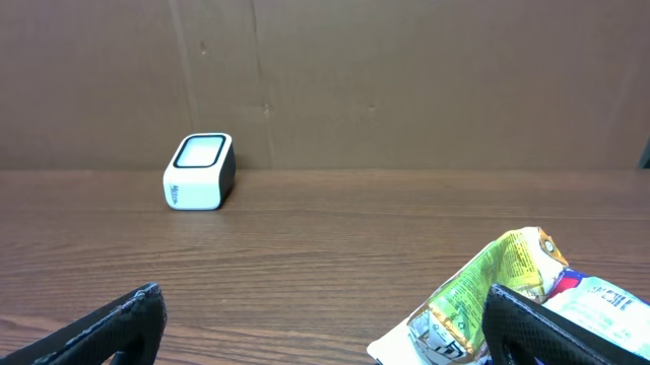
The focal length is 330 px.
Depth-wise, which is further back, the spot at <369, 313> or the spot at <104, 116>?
spot at <104, 116>

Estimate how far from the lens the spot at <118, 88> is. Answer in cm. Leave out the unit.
62.8

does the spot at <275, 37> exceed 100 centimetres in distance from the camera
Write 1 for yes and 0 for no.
0

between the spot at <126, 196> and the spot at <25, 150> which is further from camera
spot at <25, 150>

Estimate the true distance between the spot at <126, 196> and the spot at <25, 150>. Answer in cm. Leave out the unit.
35.0

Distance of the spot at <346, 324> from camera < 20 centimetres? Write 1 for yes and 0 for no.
0

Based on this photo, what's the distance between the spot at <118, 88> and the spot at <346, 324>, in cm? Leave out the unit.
61.0

